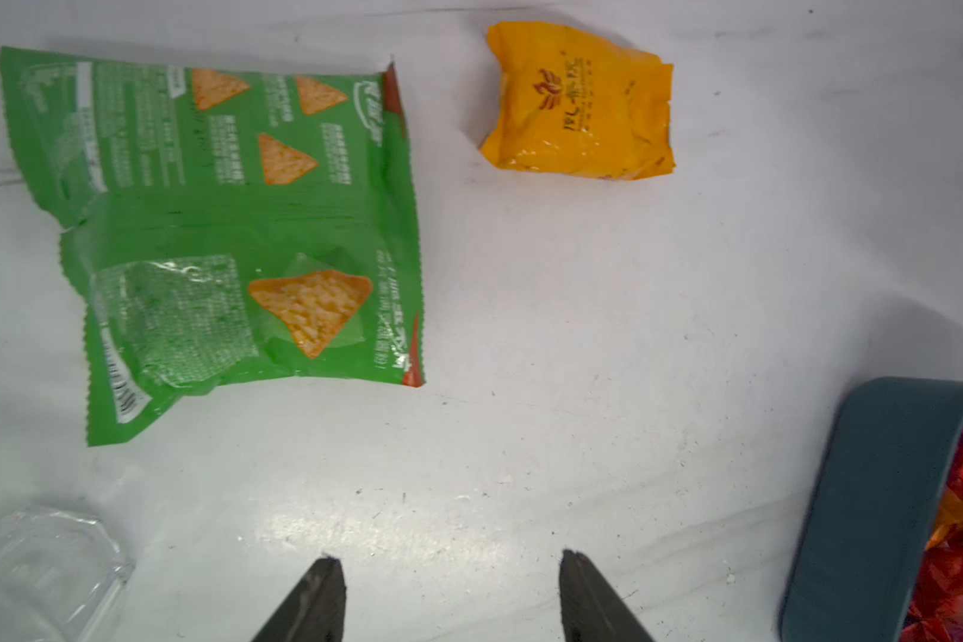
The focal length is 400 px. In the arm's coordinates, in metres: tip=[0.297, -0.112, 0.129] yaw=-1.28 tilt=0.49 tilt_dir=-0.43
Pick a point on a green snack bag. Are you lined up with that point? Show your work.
Green snack bag: pixel (224, 190)
Where the gripper would land: (359, 425)
Gap right in the picture ≈ -0.049 m
Gap up in the picture ≈ 0.094 m
Picture right, in the arm's axes = (cos(yaw), sin(yaw)) = (cos(-1.28), sin(-1.28)) = (0.287, -0.958)
Picture up, in the arm's axes = (-sin(yaw), cos(yaw)) = (0.958, 0.287)
Move = gap right × picture right + gap up × picture up = -0.049 × (0.287, -0.958) + 0.094 × (0.958, 0.287) = (0.076, 0.074) m
Goal = tip + move = (0.297, -0.112) + (0.076, 0.074) = (0.373, -0.038) m
Length of the move = √(0.076² + 0.074²) = 0.106 m
Lined up (within 0.02 m)? 0.106 ≥ 0.02, so no
